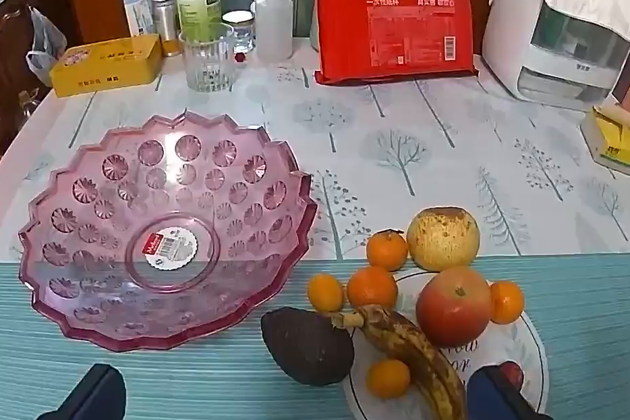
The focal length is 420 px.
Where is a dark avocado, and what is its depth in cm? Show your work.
Location: (307, 346)
Edges: (261, 333), (353, 362)
Span in pixels = √((353 − 261)² + (362 − 333)²) = 96 px
Actual span ≈ 7.4 cm
Depth = focal length × actual span / span in pixels = 420 × 7.4 / 96 = 32.4 cm
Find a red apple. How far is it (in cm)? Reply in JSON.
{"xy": [454, 304], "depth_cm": 32.1}
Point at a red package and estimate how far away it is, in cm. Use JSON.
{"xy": [392, 31], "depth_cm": 54.8}
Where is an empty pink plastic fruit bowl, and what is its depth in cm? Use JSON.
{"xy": [165, 227], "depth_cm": 42.6}
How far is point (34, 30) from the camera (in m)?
1.42
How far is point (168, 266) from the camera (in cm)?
39.6
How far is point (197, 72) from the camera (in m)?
0.57
